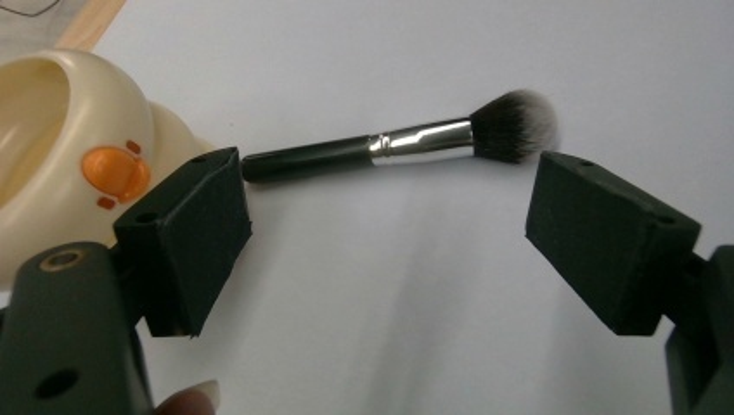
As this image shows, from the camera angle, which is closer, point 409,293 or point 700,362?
point 700,362

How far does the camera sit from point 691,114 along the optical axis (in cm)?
17.5

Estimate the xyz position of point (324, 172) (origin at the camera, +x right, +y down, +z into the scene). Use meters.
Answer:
(-0.023, -0.020, 0.206)

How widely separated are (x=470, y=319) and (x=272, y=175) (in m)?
0.128

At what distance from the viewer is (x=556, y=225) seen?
9.5 cm

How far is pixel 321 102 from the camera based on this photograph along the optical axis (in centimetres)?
23.5

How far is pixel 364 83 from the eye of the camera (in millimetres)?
232

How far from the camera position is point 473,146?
18.2 centimetres

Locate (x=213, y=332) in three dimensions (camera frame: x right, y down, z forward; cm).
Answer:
(-8.0, 6.6, 19.6)

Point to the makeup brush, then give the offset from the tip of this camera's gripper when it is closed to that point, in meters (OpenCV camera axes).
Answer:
(407, 144), offset (0.016, -0.027, 0.081)

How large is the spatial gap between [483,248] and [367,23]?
0.555 ft

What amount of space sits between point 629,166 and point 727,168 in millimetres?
37

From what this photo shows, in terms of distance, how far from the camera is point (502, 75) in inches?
8.16

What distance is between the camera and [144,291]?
0.075 m

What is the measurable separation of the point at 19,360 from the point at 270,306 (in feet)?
0.483

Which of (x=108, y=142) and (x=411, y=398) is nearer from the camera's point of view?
(x=108, y=142)

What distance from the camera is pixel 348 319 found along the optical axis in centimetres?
18.0

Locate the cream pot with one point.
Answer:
[52,147]

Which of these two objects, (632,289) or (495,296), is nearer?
(632,289)
